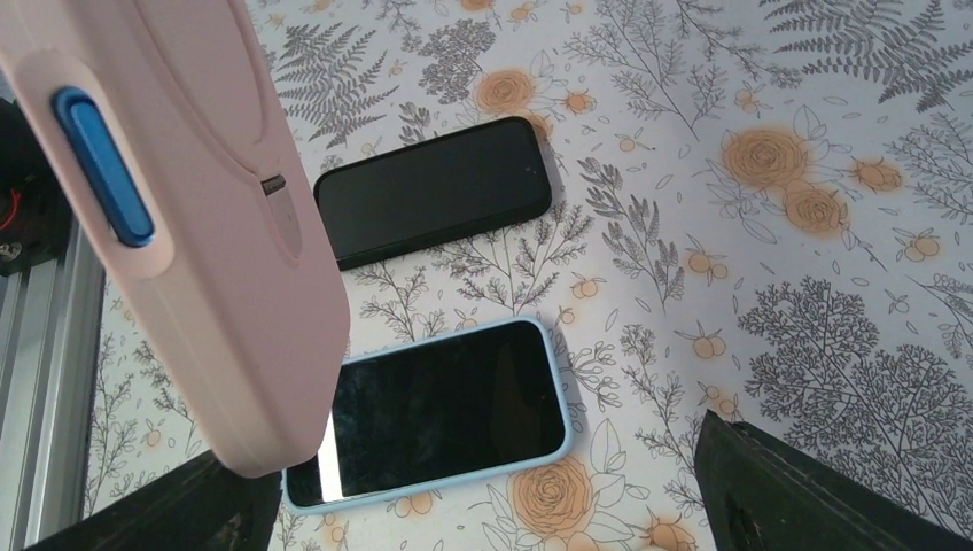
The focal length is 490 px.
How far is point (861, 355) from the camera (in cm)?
23.1
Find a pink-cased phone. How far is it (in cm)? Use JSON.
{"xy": [140, 79], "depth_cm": 6.2}
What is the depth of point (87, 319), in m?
0.344
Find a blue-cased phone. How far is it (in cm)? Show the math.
Position in the image: (451, 418)
Edge pixels: (400, 345), (433, 489)
Size in pixels = √((433 - 400)² + (489 - 345)²) = 148 px
Physical size ≈ 7.6 cm
Depth = focal length · physical size / size in pixels = 490 · 7.6 / 148 = 25.2 cm
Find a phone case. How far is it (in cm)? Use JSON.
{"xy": [477, 475], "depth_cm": 23.6}
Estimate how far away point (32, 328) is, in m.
0.346
